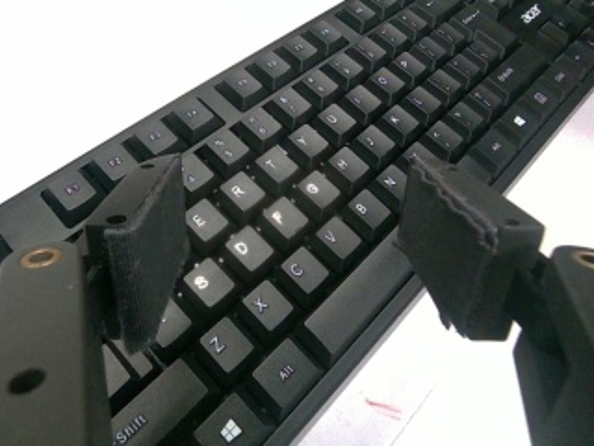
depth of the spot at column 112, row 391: 5 inches
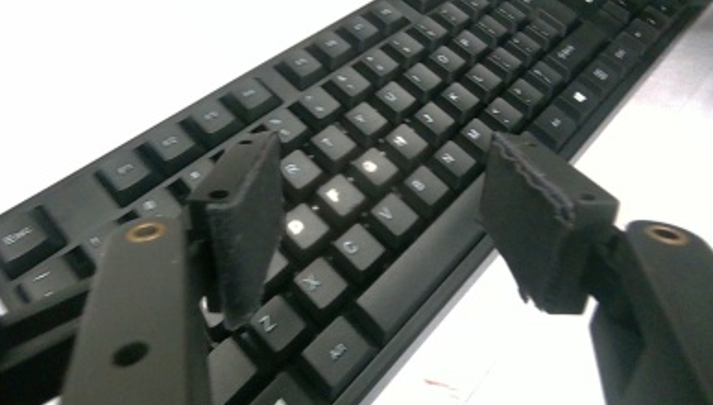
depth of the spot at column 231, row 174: 3 inches
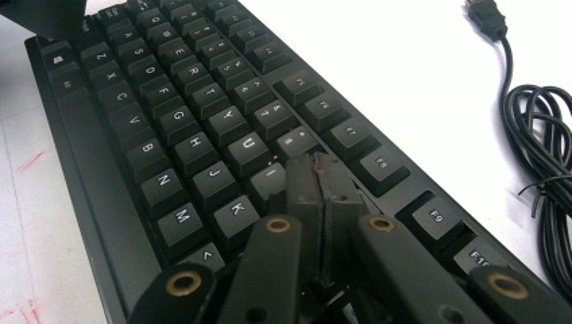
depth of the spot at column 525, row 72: 7 inches
